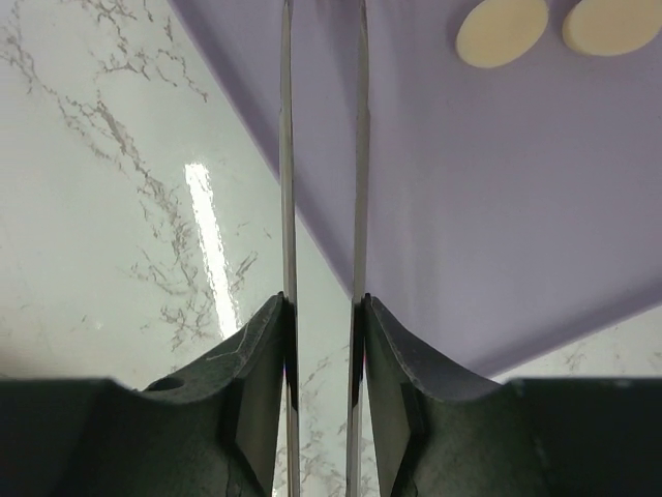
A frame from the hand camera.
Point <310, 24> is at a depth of 18.7 centimeters.
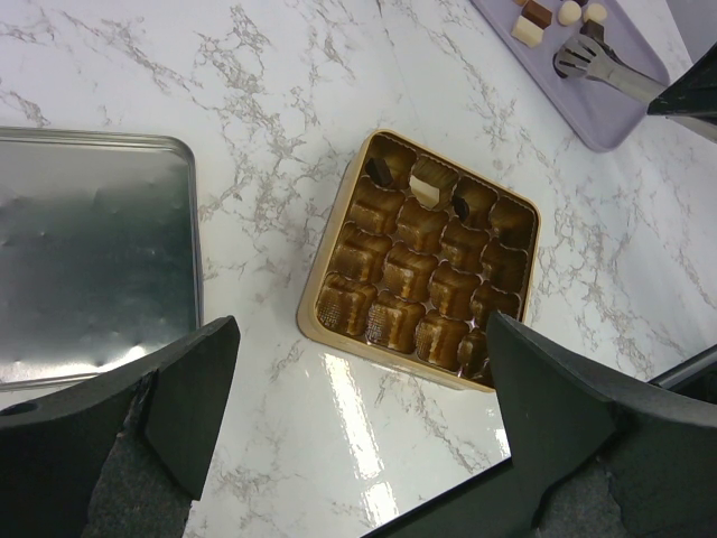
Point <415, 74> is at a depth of 46.6 centimeters.
